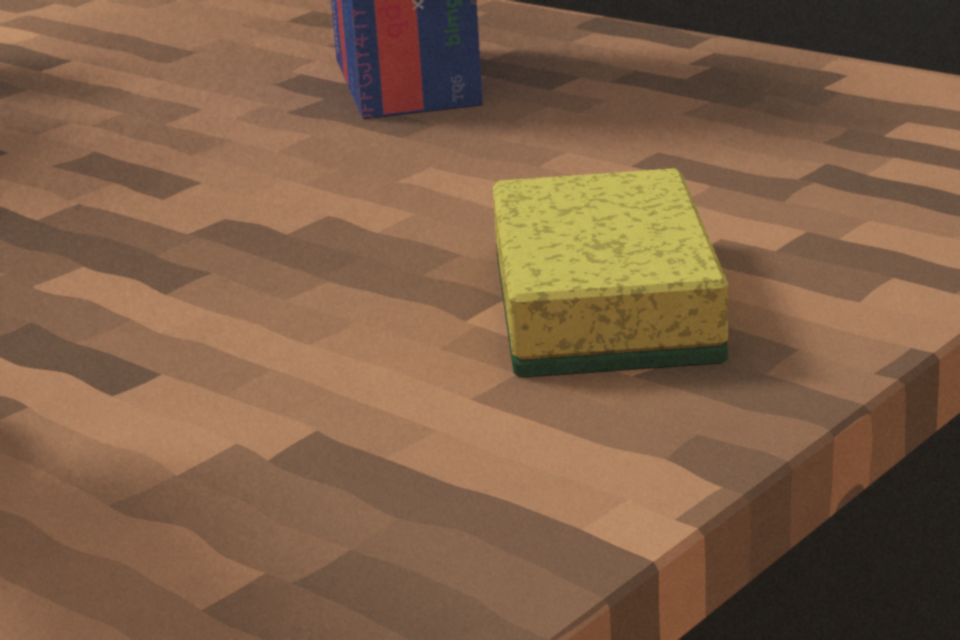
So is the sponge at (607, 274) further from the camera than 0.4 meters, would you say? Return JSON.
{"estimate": true}
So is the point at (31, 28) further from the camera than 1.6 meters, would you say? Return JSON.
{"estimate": false}
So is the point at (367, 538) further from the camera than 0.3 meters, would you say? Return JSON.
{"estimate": true}
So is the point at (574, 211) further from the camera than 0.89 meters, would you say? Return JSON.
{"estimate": false}
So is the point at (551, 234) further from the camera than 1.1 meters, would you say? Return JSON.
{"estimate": false}
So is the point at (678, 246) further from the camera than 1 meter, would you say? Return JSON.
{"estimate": false}
